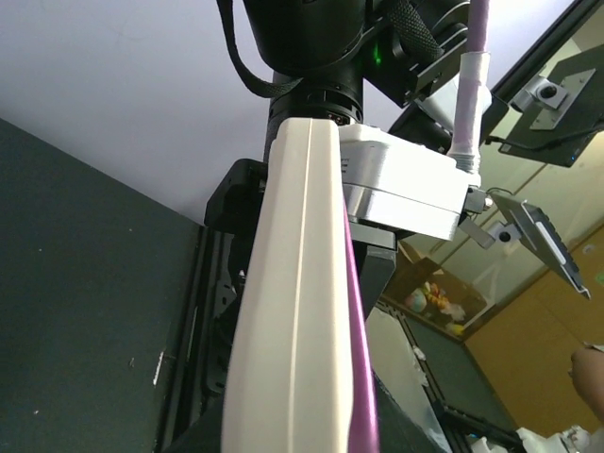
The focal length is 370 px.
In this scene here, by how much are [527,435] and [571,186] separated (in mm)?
2709

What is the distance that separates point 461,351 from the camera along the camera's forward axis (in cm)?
357.1

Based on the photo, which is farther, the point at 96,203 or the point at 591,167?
the point at 591,167

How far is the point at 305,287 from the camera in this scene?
0.06 m

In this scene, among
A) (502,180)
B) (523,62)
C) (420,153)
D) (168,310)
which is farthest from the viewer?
(502,180)

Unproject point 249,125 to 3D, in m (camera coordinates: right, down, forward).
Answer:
(-0.098, -0.191, 0.681)

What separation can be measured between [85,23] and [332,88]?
561mm

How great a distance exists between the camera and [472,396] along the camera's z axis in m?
2.90

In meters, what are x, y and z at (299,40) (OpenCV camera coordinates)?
(-0.002, -0.086, 0.169)

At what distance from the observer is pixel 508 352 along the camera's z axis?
10.738 ft

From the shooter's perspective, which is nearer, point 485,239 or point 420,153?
point 420,153

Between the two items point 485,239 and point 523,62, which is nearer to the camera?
point 523,62

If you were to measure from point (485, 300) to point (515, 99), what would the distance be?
10.736 ft

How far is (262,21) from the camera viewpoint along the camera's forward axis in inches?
6.43

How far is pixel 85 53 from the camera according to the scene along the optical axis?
586 mm

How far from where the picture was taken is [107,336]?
39.8 cm

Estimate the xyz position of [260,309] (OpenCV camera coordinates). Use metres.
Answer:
(-0.007, 0.013, 0.061)

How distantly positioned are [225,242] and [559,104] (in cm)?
65.7

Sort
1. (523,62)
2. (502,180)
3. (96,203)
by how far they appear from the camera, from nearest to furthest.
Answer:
(96,203) < (523,62) < (502,180)

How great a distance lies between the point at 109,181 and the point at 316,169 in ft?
2.03

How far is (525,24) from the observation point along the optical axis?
0.64 m

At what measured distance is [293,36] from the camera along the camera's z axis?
0.17 meters

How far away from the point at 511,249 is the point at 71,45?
11.427 ft
